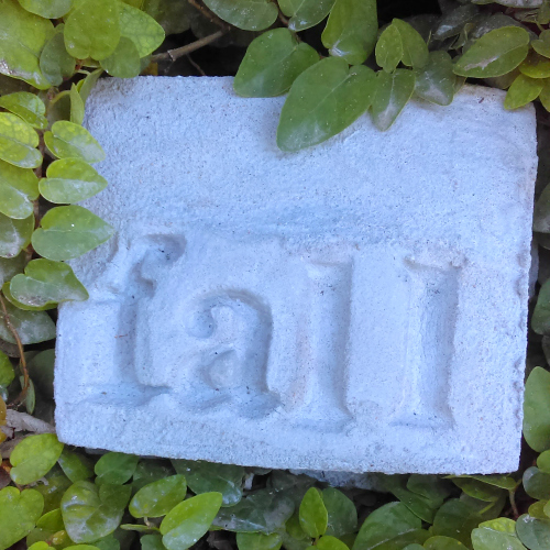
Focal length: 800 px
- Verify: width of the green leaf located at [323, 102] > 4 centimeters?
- No.
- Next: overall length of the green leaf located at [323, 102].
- 3.6 centimeters.
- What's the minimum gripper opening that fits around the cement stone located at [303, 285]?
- 14.9 centimeters.
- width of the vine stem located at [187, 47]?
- 0.3 centimeters.
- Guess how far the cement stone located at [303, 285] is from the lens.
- 25.3 centimeters.
